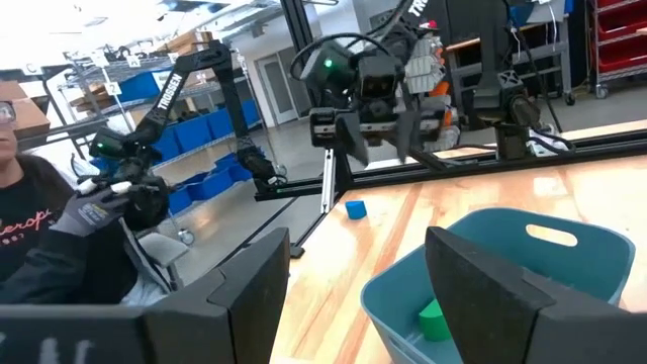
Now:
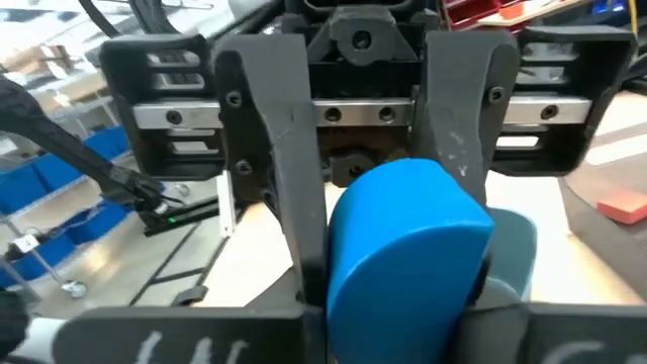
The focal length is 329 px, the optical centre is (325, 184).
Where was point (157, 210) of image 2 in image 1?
[269, 180]
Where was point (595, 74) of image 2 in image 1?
moved
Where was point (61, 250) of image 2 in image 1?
[181, 202]
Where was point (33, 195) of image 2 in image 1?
[169, 154]
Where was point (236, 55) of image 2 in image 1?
moved
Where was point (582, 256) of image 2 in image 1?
out of view
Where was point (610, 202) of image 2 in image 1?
out of view
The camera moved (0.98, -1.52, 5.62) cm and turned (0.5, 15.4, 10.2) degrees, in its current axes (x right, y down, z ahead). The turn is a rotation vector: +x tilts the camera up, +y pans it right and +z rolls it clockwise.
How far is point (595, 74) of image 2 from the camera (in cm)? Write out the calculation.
In image 1: it moved, so can't triangulate
Depth by eye ≈ 12.2 cm
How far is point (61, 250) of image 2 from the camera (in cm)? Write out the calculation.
In image 1: (181, 202)
Lens distortion: small
Without the rotation = (181, 202) rotated by (-0.5, -15.4, -10.2) degrees = (66, 247)
Disparity in x = 66 − 61 = 5 px, too small to triangulate
Depth by eye ≈ 266.1 cm
